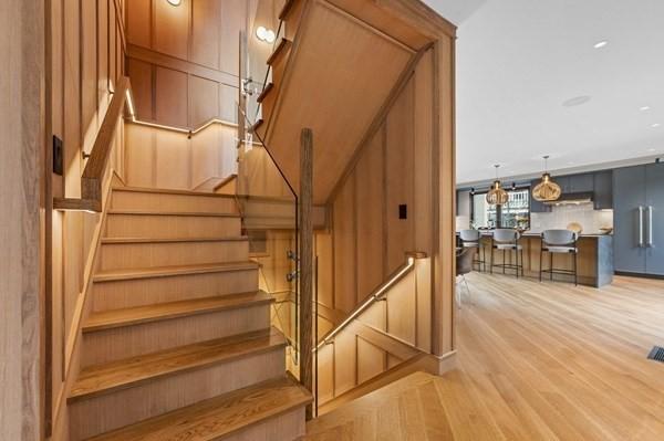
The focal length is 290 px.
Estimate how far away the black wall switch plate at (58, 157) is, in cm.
109.7
